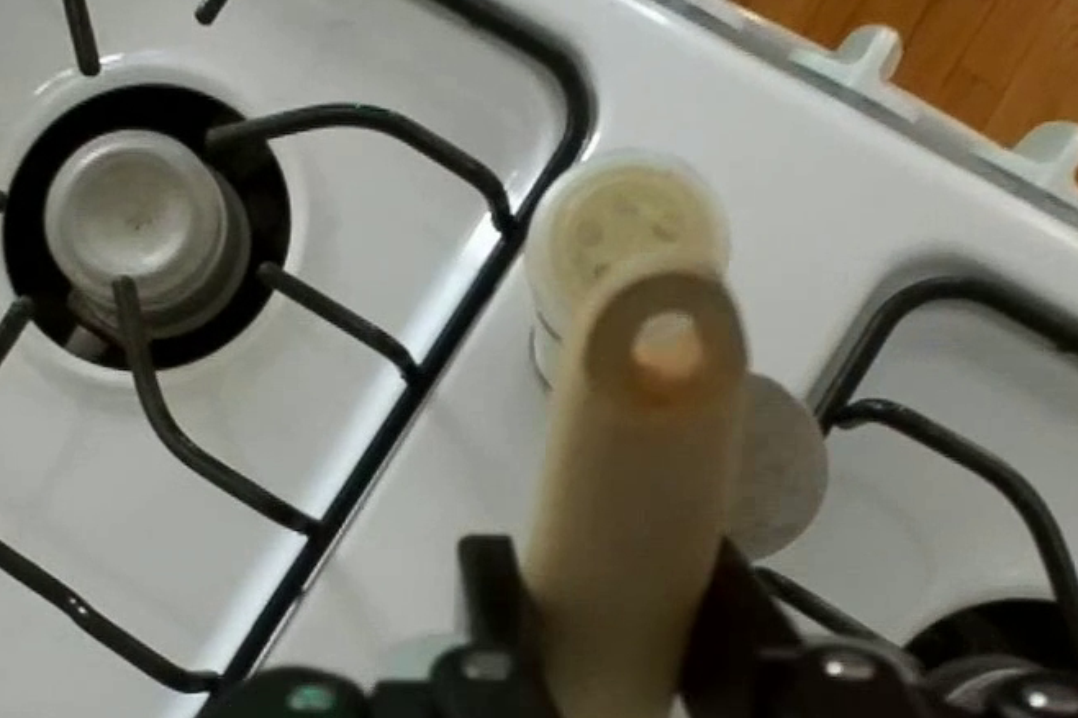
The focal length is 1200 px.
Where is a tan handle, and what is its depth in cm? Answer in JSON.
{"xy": [643, 453], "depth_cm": 13.2}
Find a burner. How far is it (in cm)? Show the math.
Location: (140, 210)
Opposite edges: (5, 227), (289, 227)
Span in pixels = 289 - 5 = 284 px
Real span ≈ 9.9 cm
Depth = focal length × real span / span in pixels = 1200 × 9.9 / 284 = 41.8 cm
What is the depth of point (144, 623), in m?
0.389
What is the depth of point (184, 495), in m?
0.393
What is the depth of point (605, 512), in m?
0.139
